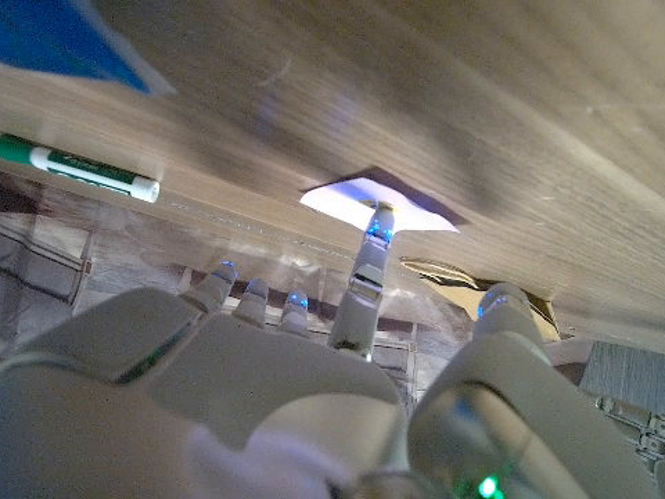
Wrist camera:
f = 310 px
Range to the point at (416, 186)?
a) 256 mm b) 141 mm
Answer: b)
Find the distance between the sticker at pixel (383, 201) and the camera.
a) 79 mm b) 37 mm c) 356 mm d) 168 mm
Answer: d)
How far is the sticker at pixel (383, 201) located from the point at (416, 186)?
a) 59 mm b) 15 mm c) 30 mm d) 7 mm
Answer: c)
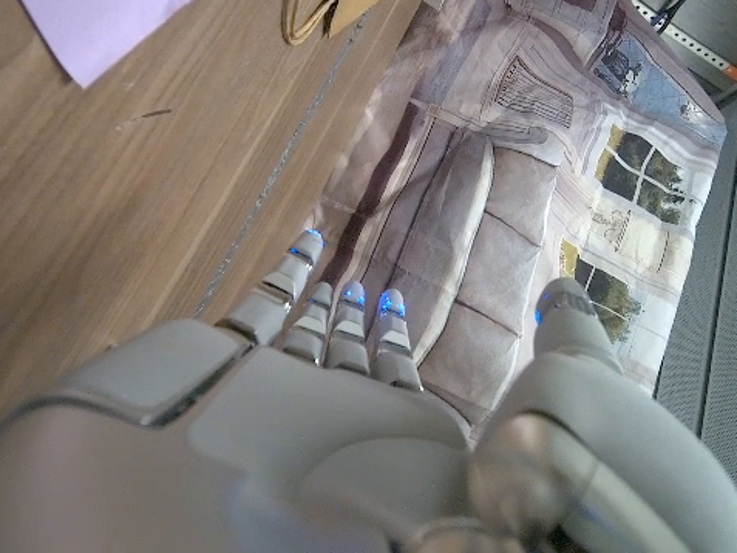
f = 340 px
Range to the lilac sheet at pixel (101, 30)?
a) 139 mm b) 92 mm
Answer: a)
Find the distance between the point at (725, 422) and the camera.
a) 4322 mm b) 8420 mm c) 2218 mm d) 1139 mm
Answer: d)
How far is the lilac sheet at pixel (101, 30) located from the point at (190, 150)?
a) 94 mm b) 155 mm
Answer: a)
